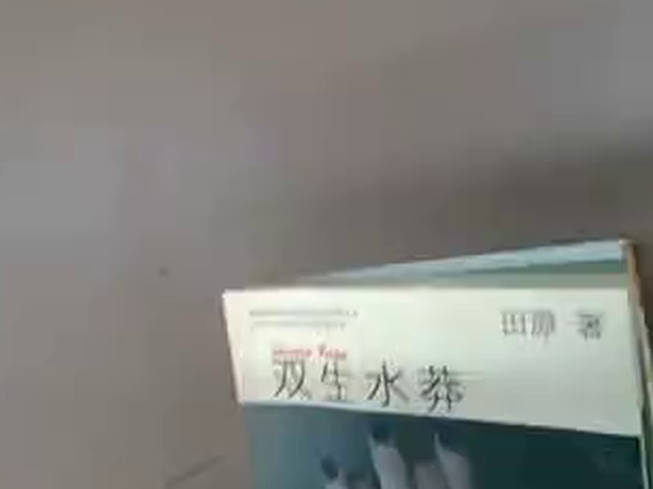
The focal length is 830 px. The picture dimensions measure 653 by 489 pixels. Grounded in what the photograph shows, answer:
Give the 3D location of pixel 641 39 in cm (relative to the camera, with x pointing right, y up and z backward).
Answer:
(11.7, 7.7, -32.1)

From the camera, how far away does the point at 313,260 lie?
39.8 centimetres

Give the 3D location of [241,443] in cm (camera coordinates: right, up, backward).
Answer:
(-4.5, -10.5, -43.0)

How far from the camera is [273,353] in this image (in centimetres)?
34.8

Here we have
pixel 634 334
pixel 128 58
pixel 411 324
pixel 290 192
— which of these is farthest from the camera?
pixel 128 58

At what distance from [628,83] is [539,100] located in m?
0.033

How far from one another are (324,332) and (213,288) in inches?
4.31

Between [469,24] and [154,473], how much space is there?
293 mm

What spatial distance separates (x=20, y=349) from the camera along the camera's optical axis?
499mm

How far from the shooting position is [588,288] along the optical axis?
27.5cm

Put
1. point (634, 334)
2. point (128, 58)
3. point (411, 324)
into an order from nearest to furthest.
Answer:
1. point (634, 334)
2. point (411, 324)
3. point (128, 58)

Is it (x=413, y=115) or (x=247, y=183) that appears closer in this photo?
(x=413, y=115)

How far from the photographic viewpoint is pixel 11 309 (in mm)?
497

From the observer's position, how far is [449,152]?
1.183 ft

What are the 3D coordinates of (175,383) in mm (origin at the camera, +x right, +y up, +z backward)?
(-83, -77, -445)

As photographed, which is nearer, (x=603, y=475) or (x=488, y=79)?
(x=603, y=475)

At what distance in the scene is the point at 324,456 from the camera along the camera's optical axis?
345 mm

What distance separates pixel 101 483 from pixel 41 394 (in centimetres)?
6.7

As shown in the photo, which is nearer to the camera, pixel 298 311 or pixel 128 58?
pixel 298 311

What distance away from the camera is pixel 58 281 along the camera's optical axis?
0.476 meters

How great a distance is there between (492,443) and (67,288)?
27.7cm

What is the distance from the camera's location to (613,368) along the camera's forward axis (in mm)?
275

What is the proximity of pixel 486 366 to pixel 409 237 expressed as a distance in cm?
9.1
